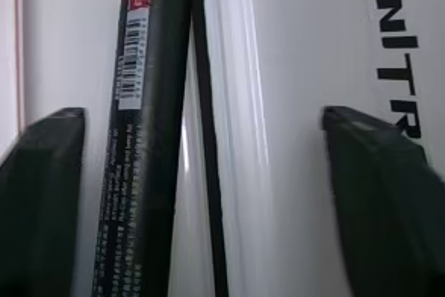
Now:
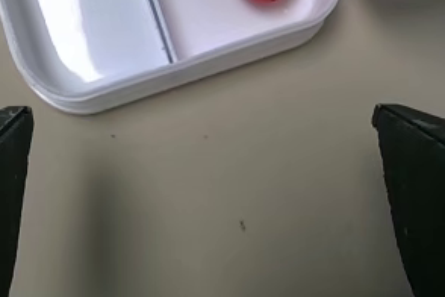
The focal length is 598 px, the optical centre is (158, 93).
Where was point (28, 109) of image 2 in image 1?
on the gripper
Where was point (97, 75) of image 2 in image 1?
out of view
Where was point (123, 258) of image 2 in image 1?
out of view
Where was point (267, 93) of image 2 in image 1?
out of view
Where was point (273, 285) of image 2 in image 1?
out of view
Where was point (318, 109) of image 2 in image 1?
out of view
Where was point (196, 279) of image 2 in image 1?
out of view
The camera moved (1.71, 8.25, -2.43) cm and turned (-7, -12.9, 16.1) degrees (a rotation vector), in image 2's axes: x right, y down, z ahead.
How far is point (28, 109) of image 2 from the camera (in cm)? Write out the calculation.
Match in image 1: it moves with the camera, so can't triangulate
Estimated depth ≈ 11.8 cm
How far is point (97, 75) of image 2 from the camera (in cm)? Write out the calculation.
Match in image 1: out of view, so can't triangulate
Estimated depth ≈ 15.2 cm
